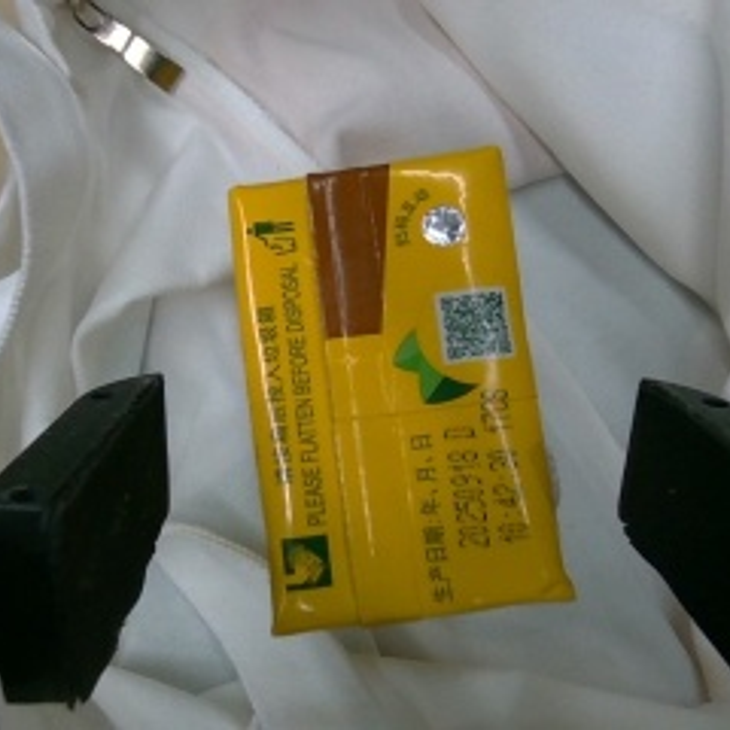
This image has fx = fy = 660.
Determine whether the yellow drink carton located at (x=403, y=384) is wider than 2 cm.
Yes.

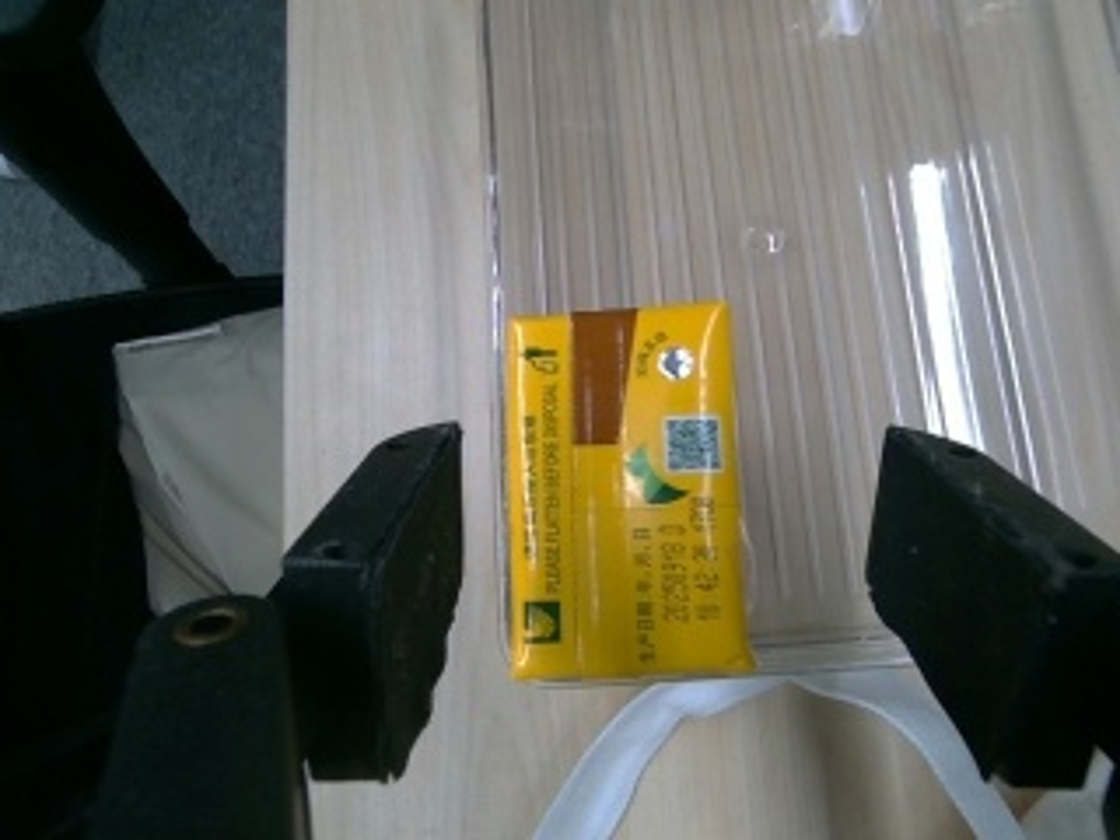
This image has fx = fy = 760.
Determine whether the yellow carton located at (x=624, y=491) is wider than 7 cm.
No.

